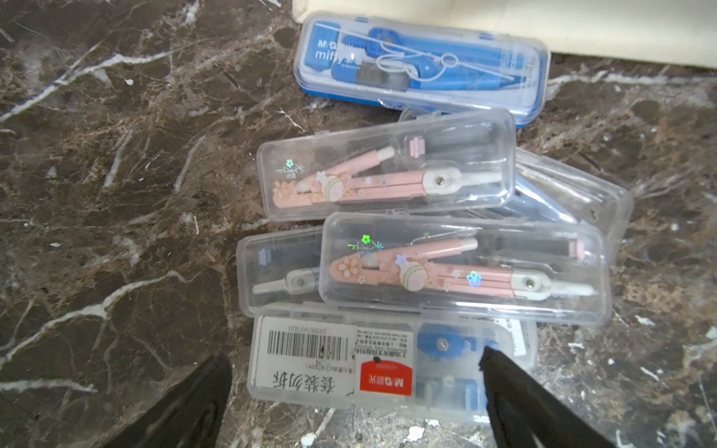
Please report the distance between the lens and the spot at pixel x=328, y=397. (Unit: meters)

0.117 m

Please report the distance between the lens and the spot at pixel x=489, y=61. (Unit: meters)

0.155 m

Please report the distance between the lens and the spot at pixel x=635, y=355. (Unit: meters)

0.144 m

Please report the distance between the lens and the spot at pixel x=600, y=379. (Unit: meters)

0.143 m

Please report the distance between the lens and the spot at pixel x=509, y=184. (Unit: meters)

0.125 m

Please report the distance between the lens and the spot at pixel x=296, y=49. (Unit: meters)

0.181 m

